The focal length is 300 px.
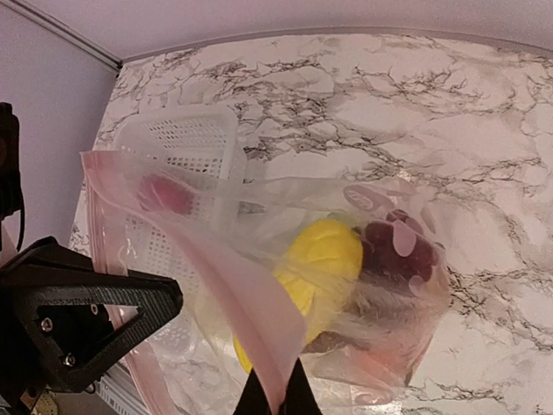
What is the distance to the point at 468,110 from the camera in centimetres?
34.7

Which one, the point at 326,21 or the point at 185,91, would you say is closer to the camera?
the point at 326,21

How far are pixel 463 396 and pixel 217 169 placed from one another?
50.2cm

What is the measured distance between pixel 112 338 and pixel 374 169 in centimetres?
36.2

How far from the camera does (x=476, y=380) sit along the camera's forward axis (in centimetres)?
28.5

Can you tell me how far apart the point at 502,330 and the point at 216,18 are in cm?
69.8

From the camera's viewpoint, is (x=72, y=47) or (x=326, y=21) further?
(x=72, y=47)

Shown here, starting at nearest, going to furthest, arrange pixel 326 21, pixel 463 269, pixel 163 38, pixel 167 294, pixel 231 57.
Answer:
pixel 167 294
pixel 463 269
pixel 326 21
pixel 231 57
pixel 163 38

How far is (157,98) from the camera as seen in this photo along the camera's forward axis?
1.982 feet

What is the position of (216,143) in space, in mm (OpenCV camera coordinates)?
(-96, -102, 475)

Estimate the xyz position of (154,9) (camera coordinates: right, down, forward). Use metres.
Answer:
(-0.249, -0.408, 0.496)

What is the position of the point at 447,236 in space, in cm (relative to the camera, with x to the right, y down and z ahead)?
(21.5, 3.6, 33.8)

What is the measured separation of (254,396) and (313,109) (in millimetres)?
430

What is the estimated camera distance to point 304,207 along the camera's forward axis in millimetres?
418

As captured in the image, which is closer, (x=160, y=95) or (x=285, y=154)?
(x=285, y=154)

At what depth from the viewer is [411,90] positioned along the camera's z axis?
0.385 meters

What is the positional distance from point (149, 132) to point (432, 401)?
0.600m

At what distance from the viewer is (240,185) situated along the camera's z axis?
0.465 m

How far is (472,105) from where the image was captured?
1.131 ft

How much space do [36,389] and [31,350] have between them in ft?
0.073

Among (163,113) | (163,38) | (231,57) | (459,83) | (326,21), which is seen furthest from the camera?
(163,38)

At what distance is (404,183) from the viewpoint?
0.372 m

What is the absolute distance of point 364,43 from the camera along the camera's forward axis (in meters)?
0.426
